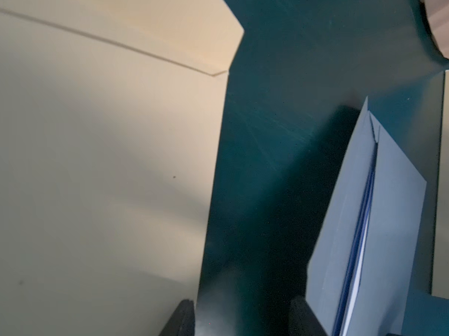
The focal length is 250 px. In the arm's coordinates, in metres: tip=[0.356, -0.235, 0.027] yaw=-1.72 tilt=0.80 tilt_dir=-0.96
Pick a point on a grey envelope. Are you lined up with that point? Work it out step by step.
Grey envelope: at (391, 210)
Spot straight below the gripper: (226, 288)
Offset right in the picture ≈ 0.134 m
Offset up in the picture ≈ 0.018 m
Picture right, in the arm's axes = (cos(yaw), sin(yaw)) = (cos(-1.72), sin(-1.72)) = (-0.149, -0.989)
Picture up, in the arm's axes = (-sin(yaw), cos(yaw)) = (0.989, -0.149)
Move = offset right × picture right + offset up × picture up = 0.134 × (-0.149, -0.989) + 0.018 × (0.989, -0.149) = (-0.002, -0.135) m
New position = tip + move = (0.356, -0.235) + (-0.002, -0.135) = (0.354, -0.370) m
Distance to move = √((-0.002)² + (-0.135)²) = 0.135 m
Lined up (within 0.02 m)? 0.135 ≥ 0.02, so no
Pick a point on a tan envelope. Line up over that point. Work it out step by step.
Tan envelope: at (44, 152)
Spot straight below the gripper: (226, 288)
Offset right in the picture ≈ -0.060 m
Offset up in the picture ≈ 0.051 m
Picture right, in the arm's axes = (cos(yaw), sin(yaw)) = (cos(-1.72), sin(-1.72)) = (-0.149, -0.989)
Picture up, in the arm's axes = (-sin(yaw), cos(yaw)) = (0.989, -0.149)
Move = offset right × picture right + offset up × picture up = -0.060 × (-0.149, -0.989) + 0.051 × (0.989, -0.149) = (0.059, 0.052) m
New position = tip + move = (0.356, -0.235) + (0.059, 0.052) = (0.415, -0.183) m
Distance to move = √(0.059² + 0.052²) = 0.079 m
Lined up before moving (within 0.02 m)? 0.079 ≥ 0.02, so no
